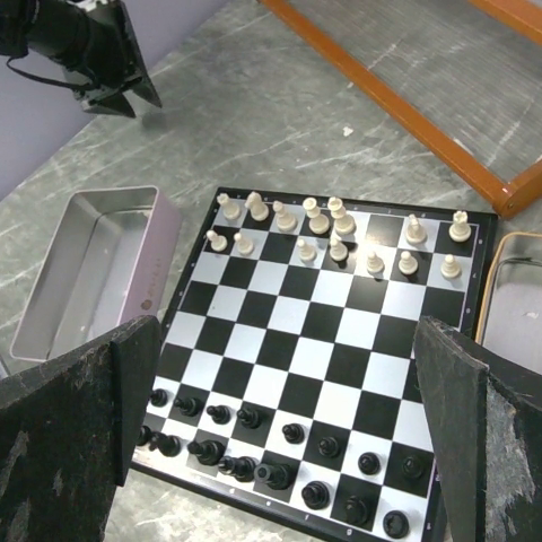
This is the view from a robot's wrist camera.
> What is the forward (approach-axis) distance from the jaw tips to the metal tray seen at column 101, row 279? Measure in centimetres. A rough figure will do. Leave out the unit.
25
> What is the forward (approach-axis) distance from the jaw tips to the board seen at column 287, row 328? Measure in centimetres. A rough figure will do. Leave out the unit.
15
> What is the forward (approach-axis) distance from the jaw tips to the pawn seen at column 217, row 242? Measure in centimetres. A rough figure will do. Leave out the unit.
25
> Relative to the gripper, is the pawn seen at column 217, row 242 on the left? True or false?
True
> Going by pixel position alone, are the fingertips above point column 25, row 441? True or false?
True
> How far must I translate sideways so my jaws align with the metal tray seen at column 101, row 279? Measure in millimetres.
216 left
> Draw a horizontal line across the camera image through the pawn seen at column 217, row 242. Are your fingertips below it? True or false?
True
